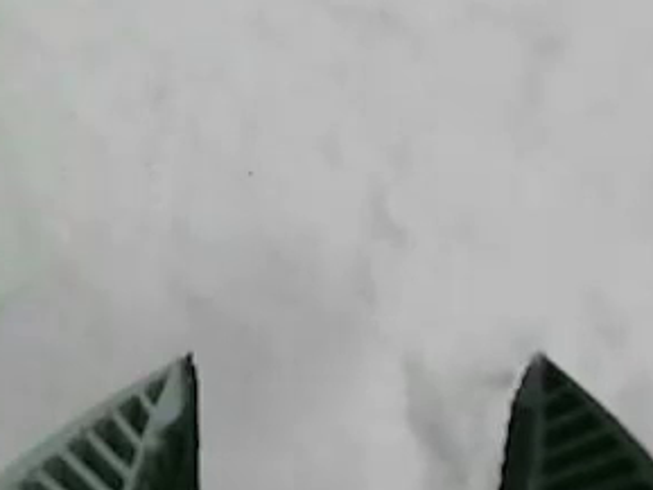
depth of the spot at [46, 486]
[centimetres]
About 10.2 cm
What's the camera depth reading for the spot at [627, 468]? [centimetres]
About 11.1 cm
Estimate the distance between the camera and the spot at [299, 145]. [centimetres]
About 18.3 cm
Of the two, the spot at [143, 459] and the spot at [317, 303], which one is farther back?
The spot at [317, 303]
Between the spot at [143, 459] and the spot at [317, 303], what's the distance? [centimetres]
About 7.3 cm
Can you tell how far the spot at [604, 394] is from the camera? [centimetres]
About 17.1 cm
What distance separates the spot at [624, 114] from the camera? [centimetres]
About 17.6 cm
